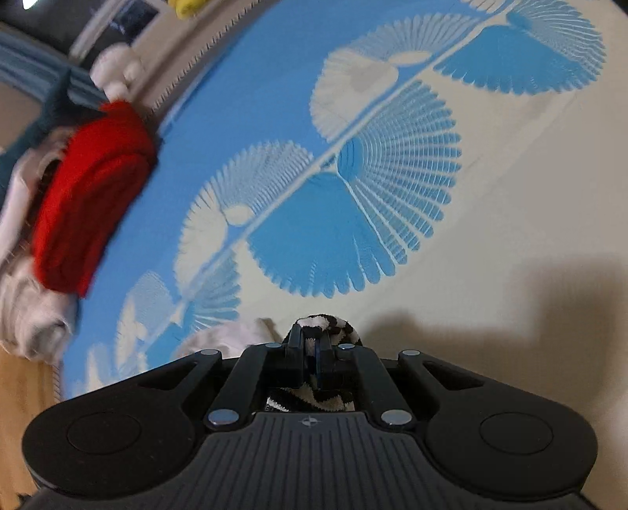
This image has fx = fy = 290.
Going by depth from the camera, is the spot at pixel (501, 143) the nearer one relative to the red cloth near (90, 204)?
yes

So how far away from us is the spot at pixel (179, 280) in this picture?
about 41.7 cm

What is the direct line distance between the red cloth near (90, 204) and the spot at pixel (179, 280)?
about 44.8 cm

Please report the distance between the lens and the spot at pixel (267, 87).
about 43.9 cm

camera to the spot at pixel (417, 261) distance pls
about 21.6 cm

